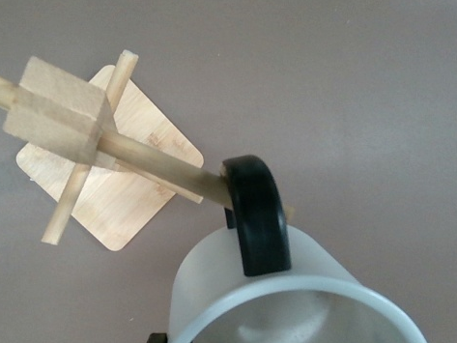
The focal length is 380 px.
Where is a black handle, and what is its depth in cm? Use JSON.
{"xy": [256, 213], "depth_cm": 11.9}
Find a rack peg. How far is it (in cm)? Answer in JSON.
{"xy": [159, 169], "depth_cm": 16.6}
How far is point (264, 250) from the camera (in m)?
0.119
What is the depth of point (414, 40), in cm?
49.3
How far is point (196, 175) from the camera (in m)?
0.164
